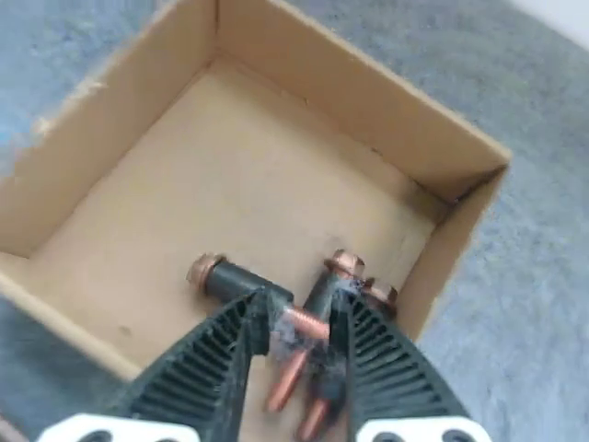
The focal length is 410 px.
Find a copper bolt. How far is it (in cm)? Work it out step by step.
Location: (279, 396)
Edge pixels: (271, 411), (302, 350)
Apparent size = sqrt((302 - 271)^2 + (411 - 350)^2) = 68 px
Actual size: about 2.9 cm
Depth = focal length * actual size / apparent size = 410 * 2.9 / 68 = 17.5 cm
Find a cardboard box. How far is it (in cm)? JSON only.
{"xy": [242, 135], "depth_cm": 21.5}
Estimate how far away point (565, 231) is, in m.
0.225
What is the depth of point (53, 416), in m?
0.171
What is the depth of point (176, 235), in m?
0.196
